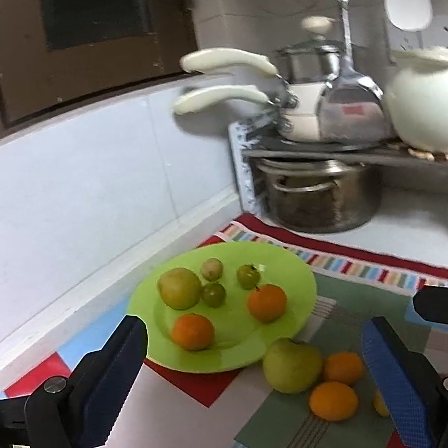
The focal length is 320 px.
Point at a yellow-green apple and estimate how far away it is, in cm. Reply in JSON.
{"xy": [180, 287], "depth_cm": 34.6}
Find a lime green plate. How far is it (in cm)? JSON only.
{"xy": [288, 297], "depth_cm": 34.9}
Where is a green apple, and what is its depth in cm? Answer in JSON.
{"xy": [293, 365], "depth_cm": 23.4}
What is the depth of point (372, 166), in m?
0.434
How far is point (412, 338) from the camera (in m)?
0.275
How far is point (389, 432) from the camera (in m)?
0.199
